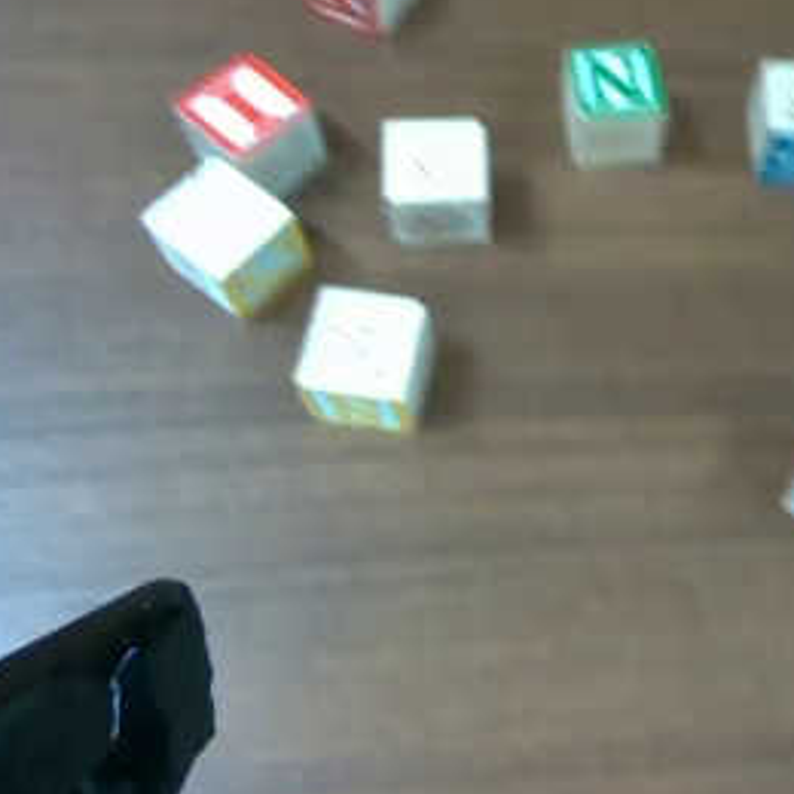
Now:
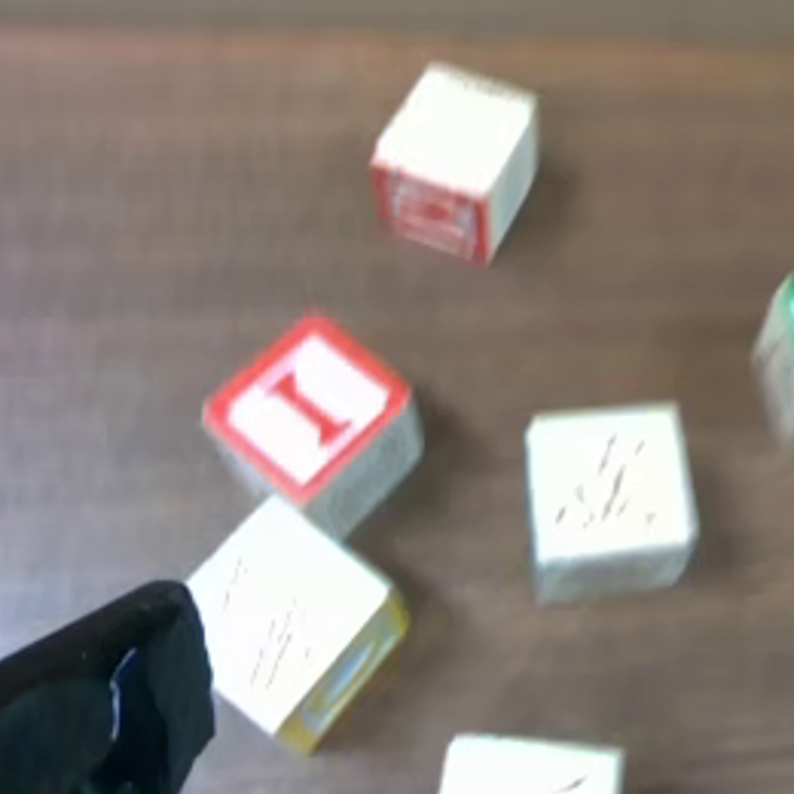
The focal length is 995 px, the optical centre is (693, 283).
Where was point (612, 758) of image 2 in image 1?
[420, 308]
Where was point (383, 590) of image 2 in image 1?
[287, 215]
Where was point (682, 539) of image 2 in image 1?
[480, 197]
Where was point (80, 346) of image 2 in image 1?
[92, 77]
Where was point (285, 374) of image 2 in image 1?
[226, 83]
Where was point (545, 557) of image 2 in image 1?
[393, 204]
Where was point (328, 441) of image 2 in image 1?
[257, 129]
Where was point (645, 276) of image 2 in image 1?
[492, 52]
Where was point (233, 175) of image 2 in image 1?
out of view
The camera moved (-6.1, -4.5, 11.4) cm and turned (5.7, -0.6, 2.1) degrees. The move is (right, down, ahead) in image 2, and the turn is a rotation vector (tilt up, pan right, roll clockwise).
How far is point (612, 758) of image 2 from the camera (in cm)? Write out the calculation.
In image 1: (420, 308)
Lens distortion: small
Corrected for the turn = (420, 308) rotated by (-5.7, 0.6, -2.1) degrees = (432, 417)
Disparity in y = 417 - 758 = -341 px
Pixels from centre = 417 - 283 = 134 px
Depth = (focal length × move down - pixels from centre × move ahead) / disparity = (995 × (-4.5) - 134 × 11.4) / (-341) = (-4477.5 - 1527.6) / (-341) = -6005.1 / (-341) = 17.6 cm
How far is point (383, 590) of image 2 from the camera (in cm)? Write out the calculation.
In image 1: (287, 215)
Lens distortion: small
Corrected for the turn = (287, 215) rotated by (-5.7, 0.6, -2.1) degrees = (299, 329)
Disparity in y = 329 - 590 = -261 px
Pixels from centre = 329 - 283 = 46 px
Depth = (focal length × move down - pixels from centre × move ahead) / disparity = (995 × (-4.5) - 46 × 11.4) / (-261) = (-4477.5 - 524.4) / (-261) = -5001.9 / (-261) = 19.2 cm
